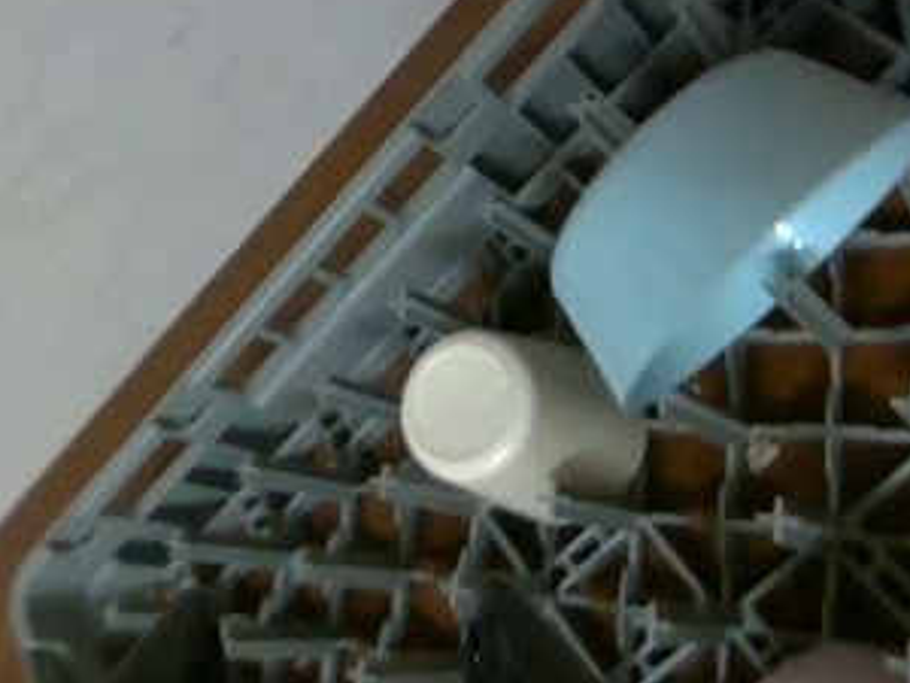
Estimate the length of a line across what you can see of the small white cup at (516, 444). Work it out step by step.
True span ≈ 6.3 cm
Edge pixels: (497, 502), (550, 344)
Apparent span = √((550 − 497)² + (502 − 344)²) = 167 px
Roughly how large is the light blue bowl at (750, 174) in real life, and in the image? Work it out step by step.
True span ≈ 10.2 cm
Edge pixels: (583, 343), (849, 77)
Apparent span = √((849 − 583)² + (343 − 77)²) = 376 px
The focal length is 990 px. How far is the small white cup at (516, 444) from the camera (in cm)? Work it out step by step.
Distance from the camera = focal length × true span ÷ apparent span = 990 × 6.3 ÷ 167 = 37.3 cm
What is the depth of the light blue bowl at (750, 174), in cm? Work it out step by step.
Distance from the camera = focal length × true span ÷ apparent span = 990 × 10.2 ÷ 376 = 26.9 cm
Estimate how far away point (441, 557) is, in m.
0.470
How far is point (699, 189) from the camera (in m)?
0.261
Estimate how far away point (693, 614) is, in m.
0.376
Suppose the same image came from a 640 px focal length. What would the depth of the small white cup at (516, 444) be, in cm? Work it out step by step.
Distance from the camera = focal length × true span ÷ apparent span = 640 × 6.3 ÷ 167 = 24.1 cm
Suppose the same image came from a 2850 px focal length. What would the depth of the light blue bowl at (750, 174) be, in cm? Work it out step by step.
Distance from the camera = focal length × true span ÷ apparent span = 2850 × 10.2 ÷ 376 = 77.3 cm
